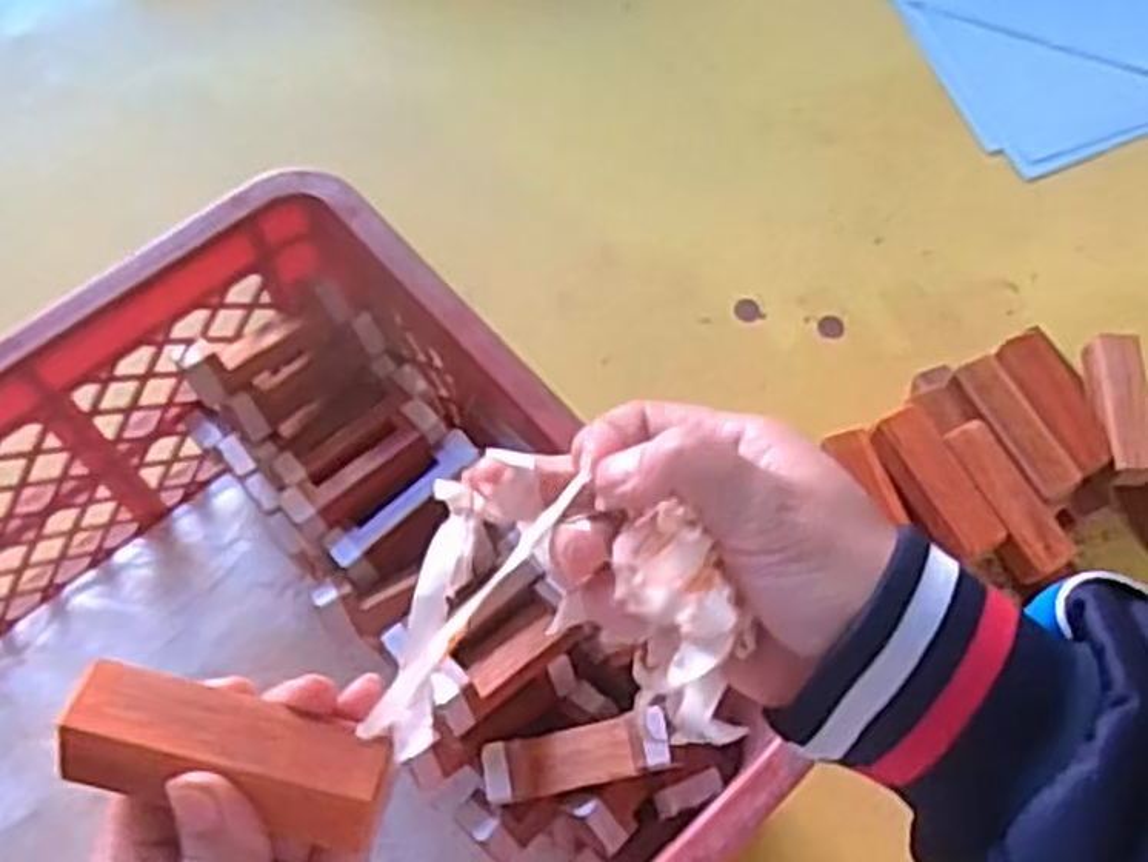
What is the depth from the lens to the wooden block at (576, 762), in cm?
44.8
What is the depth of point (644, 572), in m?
0.269
